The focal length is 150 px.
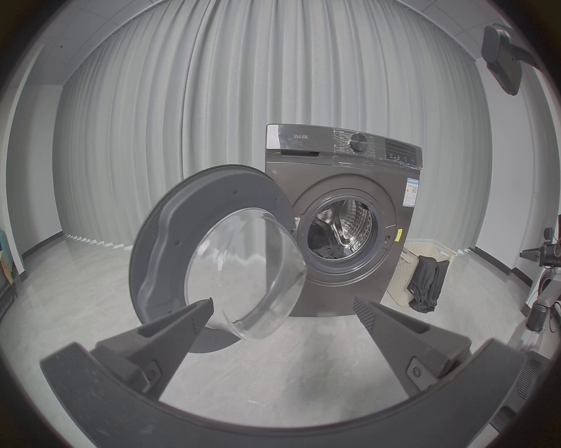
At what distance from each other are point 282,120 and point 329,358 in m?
1.312

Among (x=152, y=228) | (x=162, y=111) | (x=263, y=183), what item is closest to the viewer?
(x=152, y=228)

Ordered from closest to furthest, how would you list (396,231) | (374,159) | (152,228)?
1. (152,228)
2. (374,159)
3. (396,231)

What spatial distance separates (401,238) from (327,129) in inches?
20.38

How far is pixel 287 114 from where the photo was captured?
850 mm

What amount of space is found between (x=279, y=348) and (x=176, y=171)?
1222 millimetres

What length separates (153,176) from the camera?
0.927m

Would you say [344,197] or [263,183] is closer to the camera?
[263,183]

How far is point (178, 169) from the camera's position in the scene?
909mm

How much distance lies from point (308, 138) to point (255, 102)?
699 millimetres

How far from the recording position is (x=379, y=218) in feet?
1.671

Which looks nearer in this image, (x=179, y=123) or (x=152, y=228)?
(x=152, y=228)

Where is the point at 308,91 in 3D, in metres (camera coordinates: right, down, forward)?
(0.189, -0.877, 0.797)

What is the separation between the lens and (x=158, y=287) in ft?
0.571

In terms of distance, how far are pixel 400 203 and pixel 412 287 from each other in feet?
1.576

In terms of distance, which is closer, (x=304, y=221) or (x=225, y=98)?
(x=304, y=221)

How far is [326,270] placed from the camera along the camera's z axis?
59.0 centimetres

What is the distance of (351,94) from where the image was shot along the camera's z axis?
77.3cm

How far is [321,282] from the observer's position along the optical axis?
0.607 meters

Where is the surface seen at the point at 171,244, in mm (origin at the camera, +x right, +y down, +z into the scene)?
(-154, 30, 185)

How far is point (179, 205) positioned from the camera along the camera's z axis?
0.186 m

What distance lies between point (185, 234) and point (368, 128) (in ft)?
4.110

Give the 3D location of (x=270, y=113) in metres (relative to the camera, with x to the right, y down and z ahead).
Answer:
(-0.062, -0.694, 0.825)
